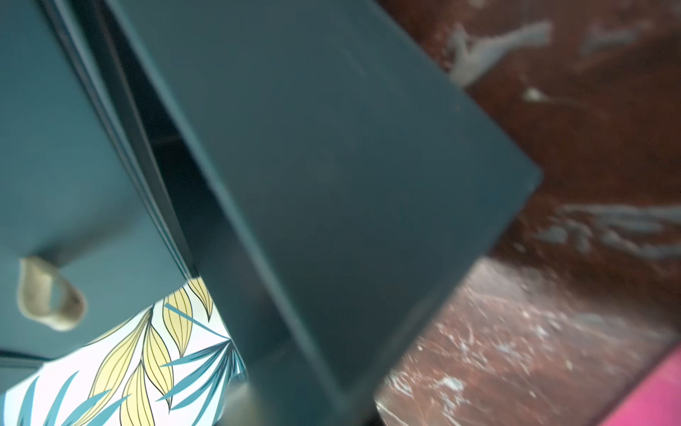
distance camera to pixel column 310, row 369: 11.1 cm
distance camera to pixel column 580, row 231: 6.4 cm
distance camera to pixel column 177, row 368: 61.5 cm
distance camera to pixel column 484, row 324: 9.8 cm
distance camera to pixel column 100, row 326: 13.5 cm
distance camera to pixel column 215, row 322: 67.1 cm
